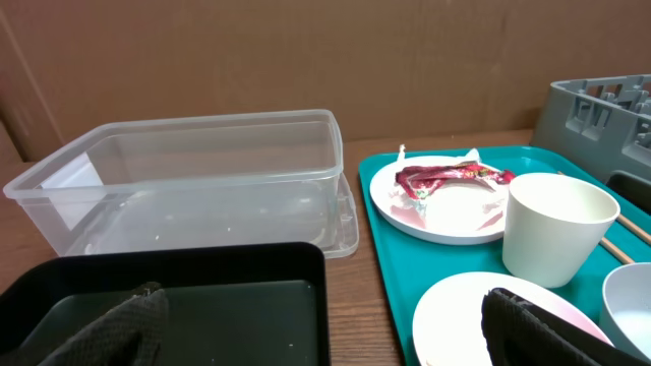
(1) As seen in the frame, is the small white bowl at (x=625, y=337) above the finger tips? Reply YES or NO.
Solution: NO
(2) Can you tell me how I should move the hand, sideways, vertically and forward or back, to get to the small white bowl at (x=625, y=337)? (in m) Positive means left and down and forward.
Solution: (-0.187, 0.103, 0.071)
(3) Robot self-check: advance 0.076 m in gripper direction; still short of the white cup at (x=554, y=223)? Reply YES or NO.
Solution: YES
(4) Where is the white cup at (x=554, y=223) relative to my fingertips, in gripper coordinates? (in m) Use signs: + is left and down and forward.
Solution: (-0.176, 0.066, 0.143)
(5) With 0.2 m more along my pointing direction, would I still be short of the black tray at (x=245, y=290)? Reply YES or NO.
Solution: NO
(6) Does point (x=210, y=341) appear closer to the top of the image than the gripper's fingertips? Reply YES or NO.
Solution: NO
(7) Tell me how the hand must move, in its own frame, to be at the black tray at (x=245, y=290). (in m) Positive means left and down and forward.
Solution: (0.077, 0.157, 0.167)
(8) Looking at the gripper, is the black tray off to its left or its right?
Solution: left
